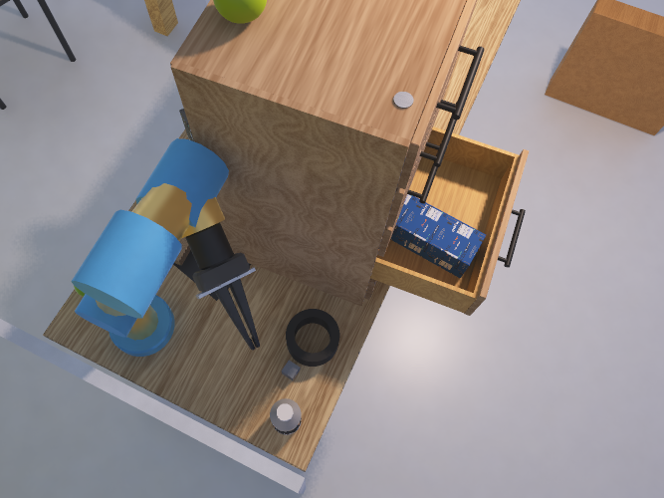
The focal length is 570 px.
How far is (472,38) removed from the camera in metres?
1.56

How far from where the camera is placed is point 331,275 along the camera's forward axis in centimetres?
115.0

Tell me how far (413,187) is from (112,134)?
1.73 m

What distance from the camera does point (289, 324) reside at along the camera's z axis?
1.18 meters

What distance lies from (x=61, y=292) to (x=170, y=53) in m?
1.23

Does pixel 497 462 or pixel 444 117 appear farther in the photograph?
pixel 497 462

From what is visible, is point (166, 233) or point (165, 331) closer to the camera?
point (166, 233)

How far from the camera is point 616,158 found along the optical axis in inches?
99.30

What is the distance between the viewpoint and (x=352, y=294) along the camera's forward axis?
1.20 m

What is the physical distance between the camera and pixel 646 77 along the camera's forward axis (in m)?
2.34

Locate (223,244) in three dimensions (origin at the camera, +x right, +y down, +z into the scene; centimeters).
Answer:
(-16.7, -0.7, 87.0)

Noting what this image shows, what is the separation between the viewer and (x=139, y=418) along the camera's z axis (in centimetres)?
200.6

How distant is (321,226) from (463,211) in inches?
14.88

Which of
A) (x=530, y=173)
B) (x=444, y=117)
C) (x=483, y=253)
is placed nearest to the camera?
(x=483, y=253)

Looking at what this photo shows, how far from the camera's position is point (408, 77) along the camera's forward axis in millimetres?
718

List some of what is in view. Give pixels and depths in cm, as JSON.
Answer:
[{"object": "bottle", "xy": [286, 416], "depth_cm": 103.3}, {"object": "box", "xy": [436, 236], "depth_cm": 109.4}, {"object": "coin", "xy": [403, 100], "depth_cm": 70.1}]

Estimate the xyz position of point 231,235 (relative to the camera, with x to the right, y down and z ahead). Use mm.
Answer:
(-207, -28, 1162)

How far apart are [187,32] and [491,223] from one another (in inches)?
83.47
